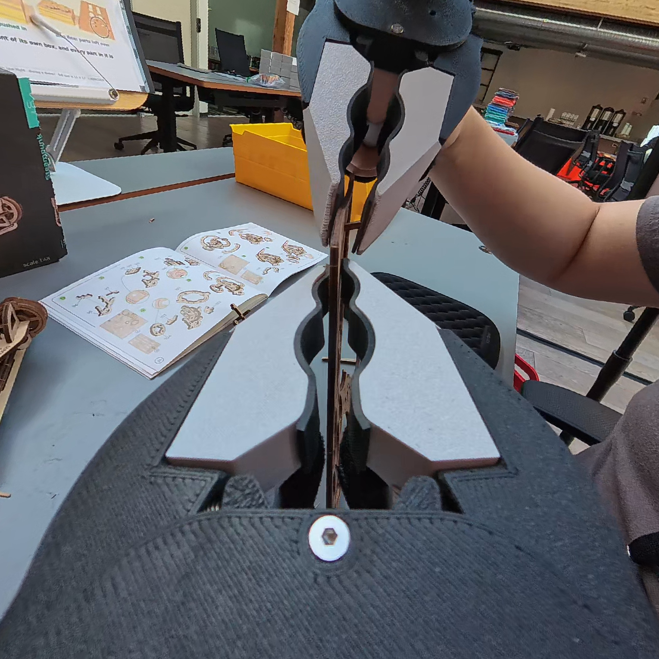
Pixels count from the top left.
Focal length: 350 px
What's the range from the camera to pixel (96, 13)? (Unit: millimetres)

Roughly 407 mm.

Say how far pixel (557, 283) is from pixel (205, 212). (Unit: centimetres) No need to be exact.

Estimated: 49 cm.

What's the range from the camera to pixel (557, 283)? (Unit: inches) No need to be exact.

Somewhere near 15 in.

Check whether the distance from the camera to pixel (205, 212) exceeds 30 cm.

yes

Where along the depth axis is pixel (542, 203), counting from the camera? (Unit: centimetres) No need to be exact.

About 31 cm.

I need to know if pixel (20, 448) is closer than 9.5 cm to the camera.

no

